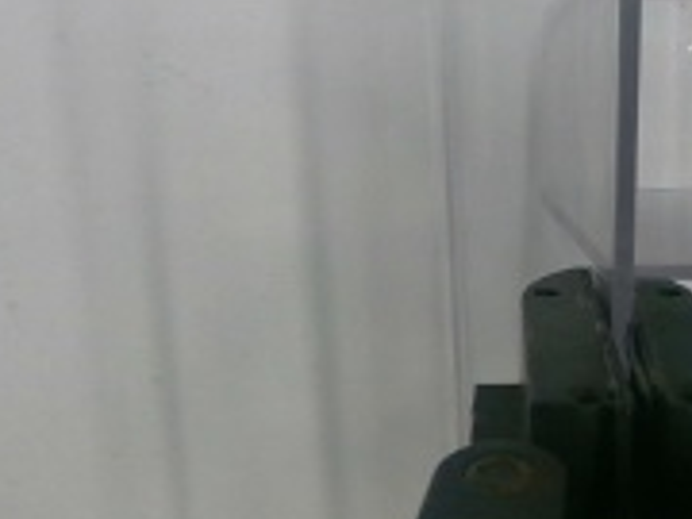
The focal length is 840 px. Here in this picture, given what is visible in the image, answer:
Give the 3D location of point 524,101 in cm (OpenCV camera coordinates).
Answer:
(4.4, -3.9, 20.4)

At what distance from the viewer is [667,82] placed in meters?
0.209

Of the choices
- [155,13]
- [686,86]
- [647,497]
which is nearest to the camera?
[647,497]

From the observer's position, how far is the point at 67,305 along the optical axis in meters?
0.179

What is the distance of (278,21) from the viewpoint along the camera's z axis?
0.609 feet

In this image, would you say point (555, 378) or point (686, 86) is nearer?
point (555, 378)

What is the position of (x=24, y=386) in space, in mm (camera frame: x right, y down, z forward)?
(-61, 25, 178)

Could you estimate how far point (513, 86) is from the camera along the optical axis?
0.203 m

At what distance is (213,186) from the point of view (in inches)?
7.28

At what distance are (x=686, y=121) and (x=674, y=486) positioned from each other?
159mm

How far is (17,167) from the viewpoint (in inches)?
6.85

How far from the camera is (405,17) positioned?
0.194 m

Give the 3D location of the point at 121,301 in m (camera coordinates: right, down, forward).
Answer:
(-0.044, 0.009, 0.182)

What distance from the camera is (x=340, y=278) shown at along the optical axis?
195mm

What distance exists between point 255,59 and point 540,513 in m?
0.139

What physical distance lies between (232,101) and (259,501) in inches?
3.47

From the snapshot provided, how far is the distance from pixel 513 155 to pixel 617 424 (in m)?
0.133

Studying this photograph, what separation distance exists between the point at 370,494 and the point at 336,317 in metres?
0.044

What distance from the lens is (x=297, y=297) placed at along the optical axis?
7.58 inches

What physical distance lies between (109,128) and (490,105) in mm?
84

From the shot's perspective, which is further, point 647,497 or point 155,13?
point 155,13

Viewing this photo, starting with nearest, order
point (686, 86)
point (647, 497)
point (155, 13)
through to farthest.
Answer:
point (647, 497)
point (155, 13)
point (686, 86)

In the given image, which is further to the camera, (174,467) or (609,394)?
(174,467)
